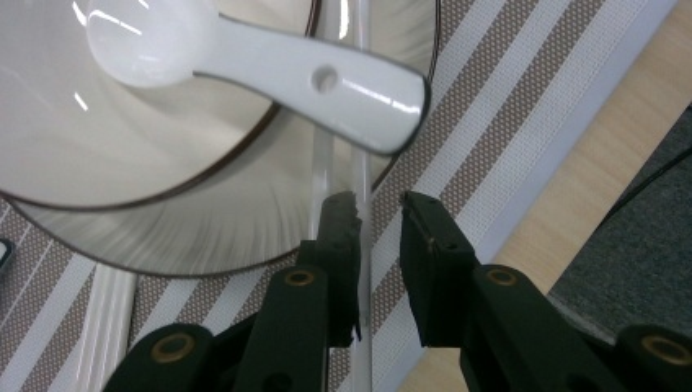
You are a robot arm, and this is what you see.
In this image, which is closer: the plate @ (204, 237) or the bowl @ (98, 139)?
The bowl.
In this image, which is closer: the point at (296, 338) or the white spoon @ (268, 69)?
The point at (296, 338).
In this image, which is closer: the point at (75, 183) or the point at (212, 201)?
The point at (75, 183).
In this image, which is closer: the point at (673, 342) or the point at (26, 93)?
The point at (673, 342).
The point at (496, 250) is how far from the camera?
15.7 centimetres.
Estimate depth: the point at (503, 218).
15.5 centimetres.
